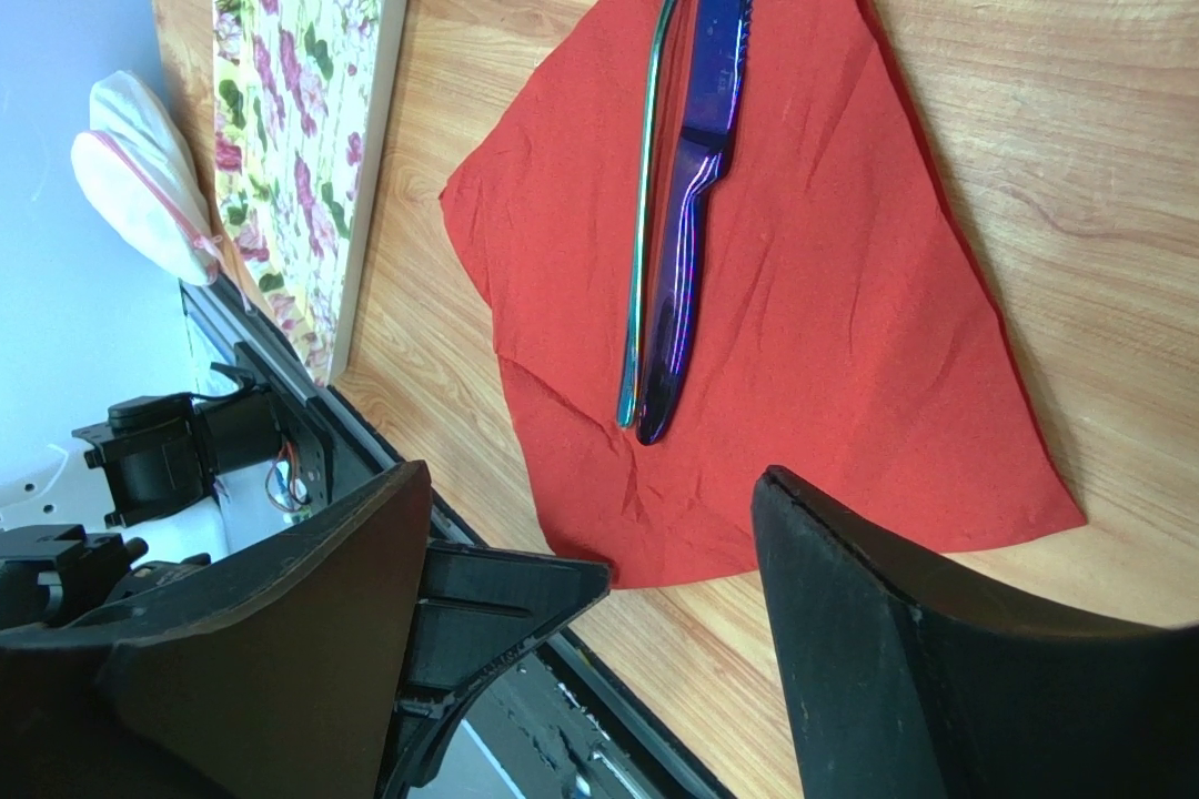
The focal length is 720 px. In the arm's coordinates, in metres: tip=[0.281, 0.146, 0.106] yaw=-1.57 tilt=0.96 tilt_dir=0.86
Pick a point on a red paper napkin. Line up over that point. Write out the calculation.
Red paper napkin: pixel (852, 378)
Where the gripper would land: (825, 385)
Error right in the picture ≈ 0.008 m
Error up in the picture ≈ 0.004 m
Picture right, in the arm's axes = (cos(yaw), sin(yaw)) = (cos(-1.57), sin(-1.57)) = (0.001, -1.000)
Picture up, in the arm's axes = (-sin(yaw), cos(yaw)) = (1.000, 0.001)
Move = error right × picture right + error up × picture up = 0.008 × (0.001, -1.000) + 0.004 × (1.000, 0.001) = (0.004, -0.008) m
Target = tip + move = (0.281, 0.146) + (0.004, -0.008) = (0.285, 0.138) m
Distance to move = √(0.004² + (-0.008)²) = 0.009 m
Lined up already (within 0.02 m)? 0.009 < 0.02, so yes
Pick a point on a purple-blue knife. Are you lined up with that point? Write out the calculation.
Purple-blue knife: pixel (704, 170)
Where the gripper would land: (825, 385)
Error right in the picture ≈ -0.044 m
Error up in the picture ≈ 0.060 m
Picture right, in the arm's axes = (cos(yaw), sin(yaw)) = (cos(-1.57), sin(-1.57)) = (0.001, -1.000)
Picture up, in the arm's axes = (-sin(yaw), cos(yaw)) = (1.000, 0.001)
Move = error right × picture right + error up × picture up = -0.044 × (0.001, -1.000) + 0.060 × (1.000, 0.001) = (0.060, 0.044) m
Target = tip + move = (0.281, 0.146) + (0.060, 0.044) = (0.341, 0.190) m
Distance to move = √(0.060² + 0.044²) = 0.074 m
Lined up (within 0.02 m)? 0.074 ≥ 0.02, so no
